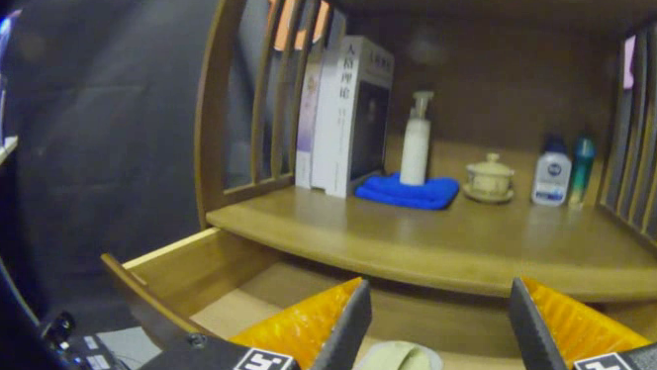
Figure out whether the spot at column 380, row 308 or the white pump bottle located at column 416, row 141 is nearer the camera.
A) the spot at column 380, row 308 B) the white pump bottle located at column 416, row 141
A
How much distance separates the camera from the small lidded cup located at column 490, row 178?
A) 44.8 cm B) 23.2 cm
A
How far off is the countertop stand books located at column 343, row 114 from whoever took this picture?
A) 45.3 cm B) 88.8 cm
A
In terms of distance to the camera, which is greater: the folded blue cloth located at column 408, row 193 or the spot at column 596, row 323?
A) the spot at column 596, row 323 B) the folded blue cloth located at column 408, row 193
B
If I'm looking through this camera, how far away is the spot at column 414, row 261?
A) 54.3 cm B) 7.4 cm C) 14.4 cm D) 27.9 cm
D
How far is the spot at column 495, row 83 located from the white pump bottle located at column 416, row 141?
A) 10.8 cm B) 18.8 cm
B
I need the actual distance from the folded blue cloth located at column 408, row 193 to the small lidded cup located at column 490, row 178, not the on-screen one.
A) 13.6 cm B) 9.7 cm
A
